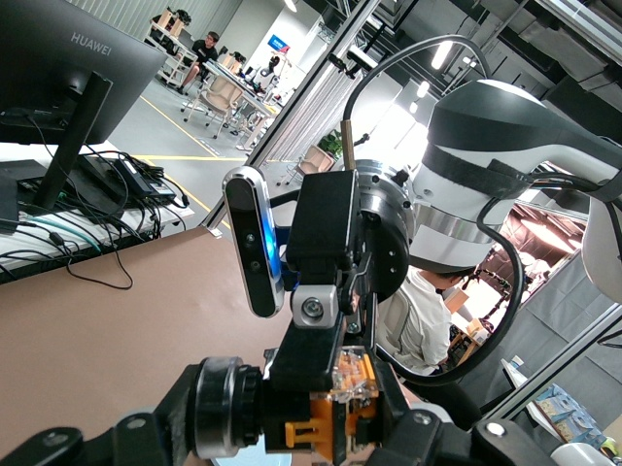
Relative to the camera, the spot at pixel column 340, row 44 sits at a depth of 46.6 inches.
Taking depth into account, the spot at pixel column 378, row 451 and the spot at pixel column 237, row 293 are 42.4 inches apart.
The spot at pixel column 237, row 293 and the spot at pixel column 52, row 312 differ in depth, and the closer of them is the spot at pixel column 52, row 312.
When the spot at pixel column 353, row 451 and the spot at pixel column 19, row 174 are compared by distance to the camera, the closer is the spot at pixel column 353, row 451.
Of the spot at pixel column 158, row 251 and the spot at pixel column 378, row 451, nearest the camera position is the spot at pixel column 378, row 451.
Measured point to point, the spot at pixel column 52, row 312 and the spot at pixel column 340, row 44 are 41.7 inches apart.
